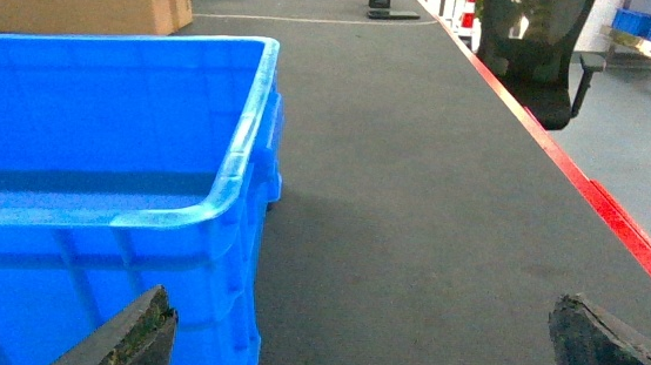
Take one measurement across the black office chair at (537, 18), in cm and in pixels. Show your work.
Actual size ≈ 42.3 cm
Opposite edges: (483, 9), (583, 27)
Size in the image = √((583 − 483)² + (27 − 9)²) = 102 px
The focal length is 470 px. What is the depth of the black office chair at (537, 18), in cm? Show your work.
Distance from the camera = focal length × actual size / size in the image = 470 × 42.3 / 102 = 194.9 cm
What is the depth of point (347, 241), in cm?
47.7
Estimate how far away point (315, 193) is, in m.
0.558
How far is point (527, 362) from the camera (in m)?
0.355
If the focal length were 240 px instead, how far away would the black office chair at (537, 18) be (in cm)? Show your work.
Distance from the camera = focal length × actual size / size in the image = 240 × 42.3 / 102 = 99.5 cm
